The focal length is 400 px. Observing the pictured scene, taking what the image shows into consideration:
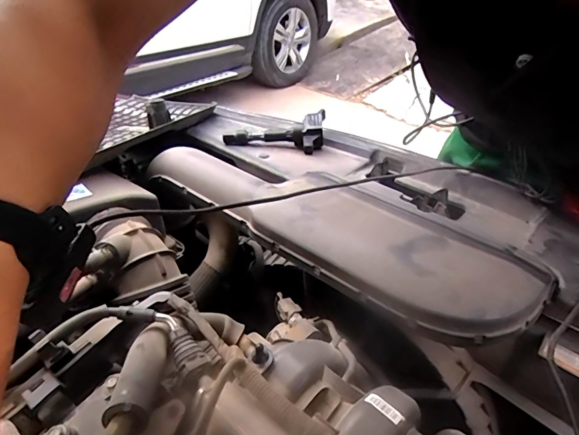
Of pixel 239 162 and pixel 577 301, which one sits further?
pixel 239 162

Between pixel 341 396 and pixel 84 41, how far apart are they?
33.2 centimetres

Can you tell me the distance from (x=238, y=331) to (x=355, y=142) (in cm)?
38.2

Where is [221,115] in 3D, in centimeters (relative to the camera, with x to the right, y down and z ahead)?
(-13.1, -19.6, 77.7)

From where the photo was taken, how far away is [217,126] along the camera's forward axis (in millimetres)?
749

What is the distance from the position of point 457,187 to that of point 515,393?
0.278 meters

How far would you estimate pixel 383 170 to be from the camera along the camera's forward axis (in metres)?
0.625

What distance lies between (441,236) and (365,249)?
3.58 inches

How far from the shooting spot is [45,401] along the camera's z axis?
0.304 metres

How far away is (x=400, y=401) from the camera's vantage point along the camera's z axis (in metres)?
0.351

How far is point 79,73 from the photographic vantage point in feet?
0.821

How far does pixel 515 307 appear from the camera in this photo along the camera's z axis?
372 millimetres

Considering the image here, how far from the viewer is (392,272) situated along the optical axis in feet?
1.331

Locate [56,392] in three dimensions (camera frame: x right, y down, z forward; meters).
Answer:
(-0.179, 0.135, 0.310)

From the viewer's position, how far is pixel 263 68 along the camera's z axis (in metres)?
2.759

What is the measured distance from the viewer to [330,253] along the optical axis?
17.20 inches

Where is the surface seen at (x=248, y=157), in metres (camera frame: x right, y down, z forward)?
(-0.066, -0.096, 0.649)

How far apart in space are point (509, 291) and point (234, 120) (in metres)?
0.548

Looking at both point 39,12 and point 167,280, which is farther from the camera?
point 167,280

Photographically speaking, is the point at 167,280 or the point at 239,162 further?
the point at 239,162

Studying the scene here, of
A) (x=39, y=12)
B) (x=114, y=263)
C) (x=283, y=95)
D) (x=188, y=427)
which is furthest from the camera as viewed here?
(x=283, y=95)

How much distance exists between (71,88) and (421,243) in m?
0.341

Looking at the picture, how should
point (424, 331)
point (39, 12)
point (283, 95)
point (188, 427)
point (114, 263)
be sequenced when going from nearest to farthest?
1. point (39, 12)
2. point (188, 427)
3. point (424, 331)
4. point (114, 263)
5. point (283, 95)
